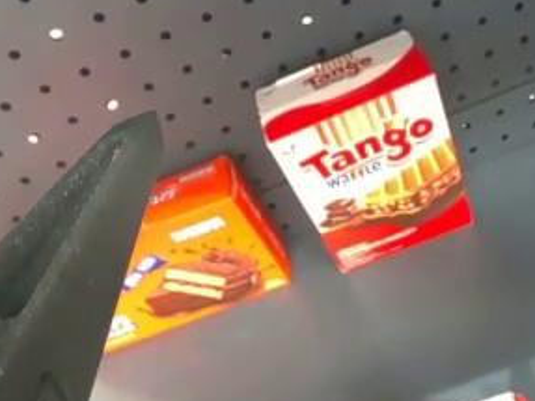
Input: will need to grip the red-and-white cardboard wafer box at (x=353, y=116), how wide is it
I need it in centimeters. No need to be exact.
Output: About 9 cm
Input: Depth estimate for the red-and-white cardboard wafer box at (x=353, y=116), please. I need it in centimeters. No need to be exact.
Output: About 30 cm
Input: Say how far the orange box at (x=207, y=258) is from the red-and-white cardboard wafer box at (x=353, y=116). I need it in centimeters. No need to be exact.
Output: About 12 cm
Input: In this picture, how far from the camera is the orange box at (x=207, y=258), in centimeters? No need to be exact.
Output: About 35 cm
